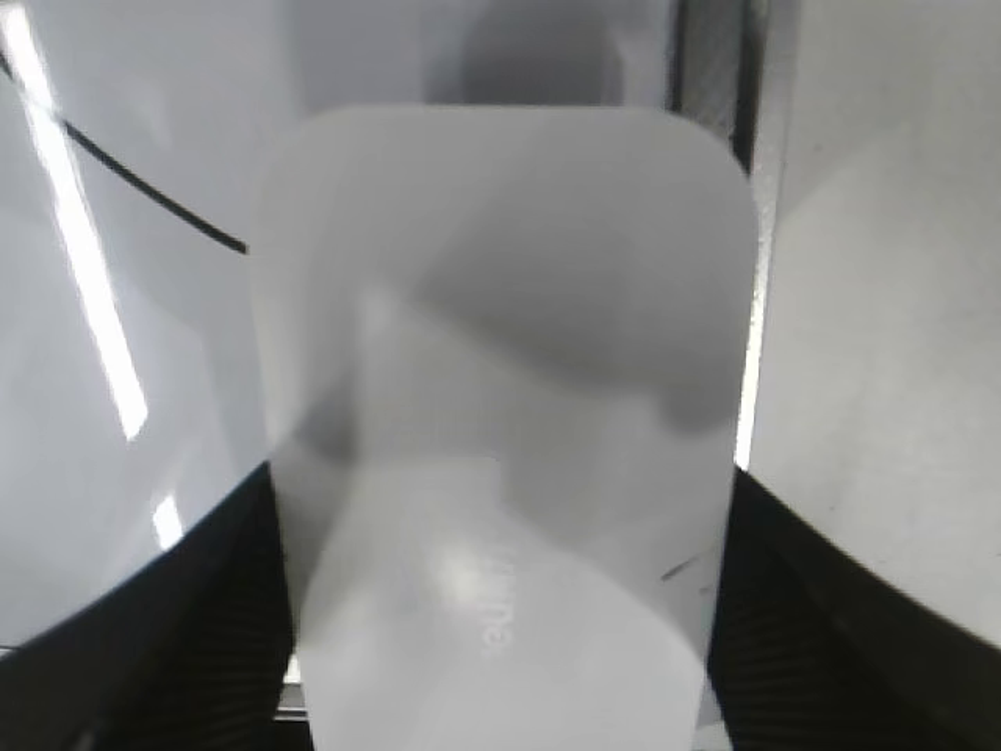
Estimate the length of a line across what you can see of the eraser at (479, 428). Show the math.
True size ~ 5.7 cm
Edges: (272, 428), (734, 428)
Apparent size = 734 - 272 = 462 px
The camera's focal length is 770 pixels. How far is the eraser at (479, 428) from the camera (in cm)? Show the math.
Distance = focal length * true size / apparent size = 770 * 5.7 / 462 = 9.5 cm
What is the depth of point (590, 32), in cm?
12.0
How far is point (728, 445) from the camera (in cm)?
9.6
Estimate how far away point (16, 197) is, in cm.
14.0
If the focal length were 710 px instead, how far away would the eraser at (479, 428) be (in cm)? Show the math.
Distance = focal length * true size / apparent size = 710 * 5.7 / 462 = 8.8 cm
